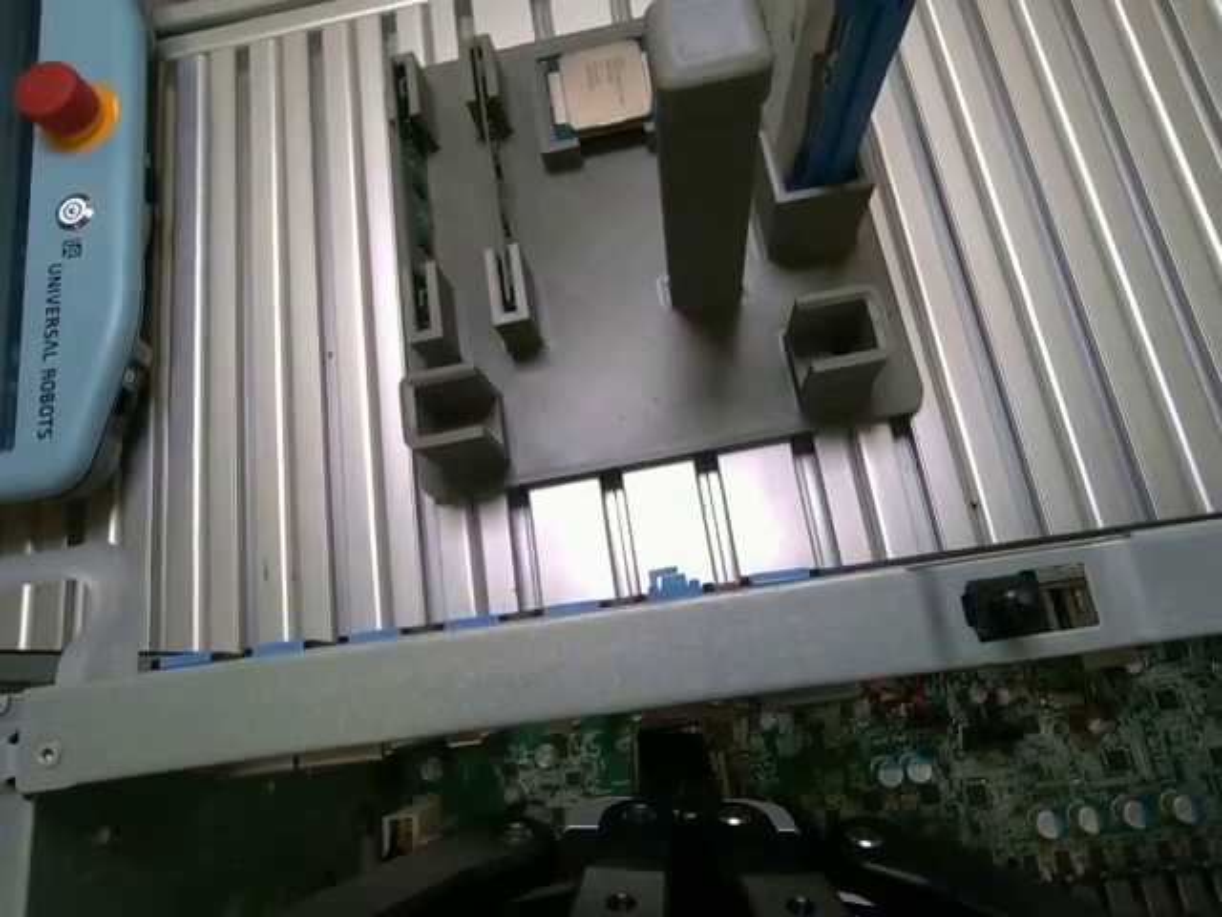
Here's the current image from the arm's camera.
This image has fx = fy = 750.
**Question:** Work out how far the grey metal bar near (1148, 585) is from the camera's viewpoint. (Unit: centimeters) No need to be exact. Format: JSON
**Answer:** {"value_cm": 12}

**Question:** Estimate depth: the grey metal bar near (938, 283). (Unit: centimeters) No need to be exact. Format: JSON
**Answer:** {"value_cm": 32}

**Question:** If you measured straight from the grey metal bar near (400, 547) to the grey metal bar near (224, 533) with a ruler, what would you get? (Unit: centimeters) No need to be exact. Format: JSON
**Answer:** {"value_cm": 8}

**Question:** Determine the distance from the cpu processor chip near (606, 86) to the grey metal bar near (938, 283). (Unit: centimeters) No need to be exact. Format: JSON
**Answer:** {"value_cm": 17}

